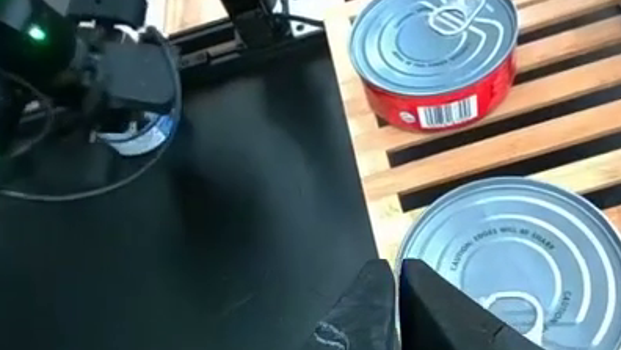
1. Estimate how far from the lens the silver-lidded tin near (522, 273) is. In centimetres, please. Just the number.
18.3
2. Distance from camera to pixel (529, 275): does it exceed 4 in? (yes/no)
yes
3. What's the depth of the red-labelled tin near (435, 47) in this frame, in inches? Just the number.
10.1
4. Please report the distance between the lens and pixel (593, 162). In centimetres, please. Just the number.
22.7
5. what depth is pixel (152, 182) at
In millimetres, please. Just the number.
544
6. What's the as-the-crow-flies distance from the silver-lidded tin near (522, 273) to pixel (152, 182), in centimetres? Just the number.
43.5
